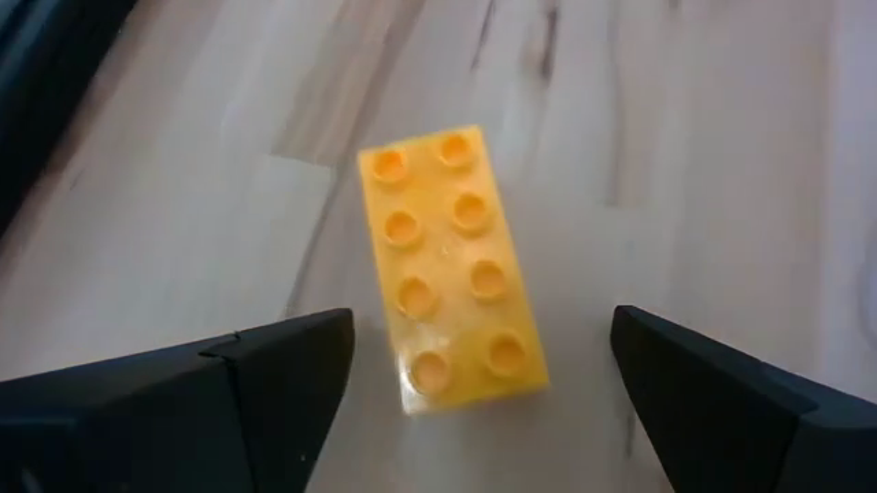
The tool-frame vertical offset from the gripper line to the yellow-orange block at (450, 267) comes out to 2 cm up.
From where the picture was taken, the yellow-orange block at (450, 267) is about 10 cm away.
